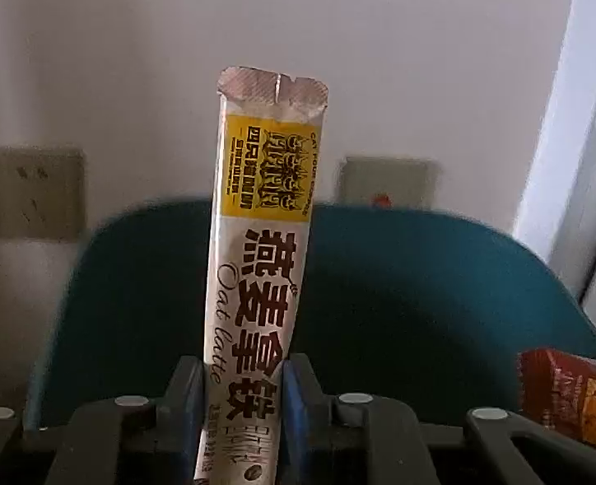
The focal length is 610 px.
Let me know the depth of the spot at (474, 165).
50.6 cm.
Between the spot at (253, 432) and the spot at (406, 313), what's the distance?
Approximately 20.8 cm.
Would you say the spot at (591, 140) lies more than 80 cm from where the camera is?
no
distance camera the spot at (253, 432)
13.9 cm from the camera.
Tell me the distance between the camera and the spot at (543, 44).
Looks like 46.0 cm.
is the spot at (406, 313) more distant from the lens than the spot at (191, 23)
no
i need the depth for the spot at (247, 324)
Its depth is about 13.6 cm.
